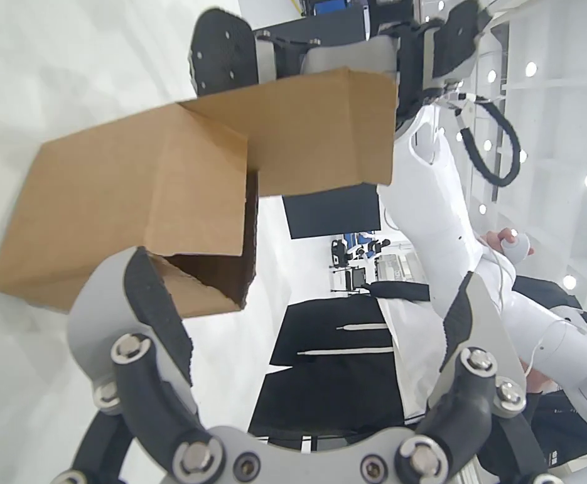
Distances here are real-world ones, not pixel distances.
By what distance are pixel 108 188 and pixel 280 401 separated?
0.741 m

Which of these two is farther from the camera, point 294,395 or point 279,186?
point 294,395

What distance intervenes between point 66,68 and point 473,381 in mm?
252

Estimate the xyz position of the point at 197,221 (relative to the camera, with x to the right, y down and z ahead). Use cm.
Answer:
(-4.0, -0.9, 12.9)

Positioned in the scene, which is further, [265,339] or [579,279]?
[579,279]

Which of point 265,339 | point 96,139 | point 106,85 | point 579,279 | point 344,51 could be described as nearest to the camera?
point 96,139

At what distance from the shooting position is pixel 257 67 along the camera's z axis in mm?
171

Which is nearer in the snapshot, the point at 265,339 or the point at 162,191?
the point at 162,191

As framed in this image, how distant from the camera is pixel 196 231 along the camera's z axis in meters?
0.127

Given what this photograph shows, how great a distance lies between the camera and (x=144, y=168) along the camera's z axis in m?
0.128

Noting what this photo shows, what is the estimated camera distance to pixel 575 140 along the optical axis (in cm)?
432.0

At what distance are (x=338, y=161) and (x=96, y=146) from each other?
119mm

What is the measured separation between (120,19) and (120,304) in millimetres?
248

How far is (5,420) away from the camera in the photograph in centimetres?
12.3

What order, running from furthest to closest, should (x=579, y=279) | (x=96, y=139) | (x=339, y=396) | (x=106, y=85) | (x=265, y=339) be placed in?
(x=579, y=279) → (x=339, y=396) → (x=265, y=339) → (x=106, y=85) → (x=96, y=139)

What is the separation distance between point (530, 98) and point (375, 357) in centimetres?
656.3

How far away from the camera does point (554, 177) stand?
4784mm

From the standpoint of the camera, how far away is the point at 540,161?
16.455ft

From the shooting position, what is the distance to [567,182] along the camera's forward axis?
14.871 ft

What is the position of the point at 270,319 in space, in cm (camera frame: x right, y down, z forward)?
(-3.5, 12.1, 46.6)

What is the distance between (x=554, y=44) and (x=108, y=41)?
22.180 ft

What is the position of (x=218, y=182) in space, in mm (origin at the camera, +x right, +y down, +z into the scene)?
(-35, -27, 142)

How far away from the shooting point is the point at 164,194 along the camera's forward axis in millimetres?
123
